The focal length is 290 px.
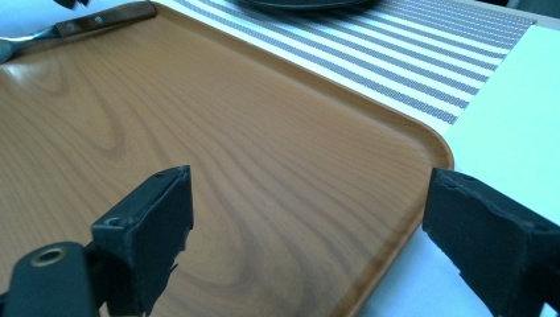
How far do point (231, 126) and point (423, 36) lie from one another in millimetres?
222

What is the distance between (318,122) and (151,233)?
0.15 meters

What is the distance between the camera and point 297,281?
129 mm

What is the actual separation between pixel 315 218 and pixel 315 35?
0.21 metres

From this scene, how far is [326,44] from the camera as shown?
0.28 m

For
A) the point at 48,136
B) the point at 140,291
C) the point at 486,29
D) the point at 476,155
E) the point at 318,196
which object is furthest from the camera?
the point at 486,29

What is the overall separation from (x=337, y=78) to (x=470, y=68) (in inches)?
4.62

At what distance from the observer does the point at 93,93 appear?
9.19 inches

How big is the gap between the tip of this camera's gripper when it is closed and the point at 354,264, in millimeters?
53

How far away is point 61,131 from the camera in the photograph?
204 millimetres

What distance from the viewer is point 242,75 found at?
0.24 meters

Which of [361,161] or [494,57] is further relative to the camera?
[494,57]

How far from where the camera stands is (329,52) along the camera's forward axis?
0.883 ft

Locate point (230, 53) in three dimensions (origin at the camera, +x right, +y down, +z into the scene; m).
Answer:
(-0.045, -0.098, 0.266)

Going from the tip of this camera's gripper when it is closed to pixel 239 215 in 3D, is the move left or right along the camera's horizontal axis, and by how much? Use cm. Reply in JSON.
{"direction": "left", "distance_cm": 3.0}

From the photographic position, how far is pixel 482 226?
7.2cm

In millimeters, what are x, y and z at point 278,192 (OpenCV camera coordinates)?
(0, 19, 162)

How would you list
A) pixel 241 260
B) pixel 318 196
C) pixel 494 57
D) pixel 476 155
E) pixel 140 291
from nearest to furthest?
pixel 140 291, pixel 241 260, pixel 318 196, pixel 476 155, pixel 494 57

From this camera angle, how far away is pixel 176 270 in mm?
135

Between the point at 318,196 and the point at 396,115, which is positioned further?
the point at 396,115

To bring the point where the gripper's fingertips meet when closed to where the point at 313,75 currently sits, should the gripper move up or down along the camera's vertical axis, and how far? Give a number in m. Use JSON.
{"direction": "up", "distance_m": 0.073}

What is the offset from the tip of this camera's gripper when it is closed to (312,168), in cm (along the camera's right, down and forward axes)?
(1.1, -0.3, 6.1)

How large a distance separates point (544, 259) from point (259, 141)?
0.15m

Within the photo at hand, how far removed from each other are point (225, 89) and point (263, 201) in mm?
111

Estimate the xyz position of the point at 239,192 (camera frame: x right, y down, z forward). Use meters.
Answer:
(-0.022, 0.019, 0.163)

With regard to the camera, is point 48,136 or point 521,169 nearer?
point 521,169

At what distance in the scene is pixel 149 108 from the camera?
0.712 ft
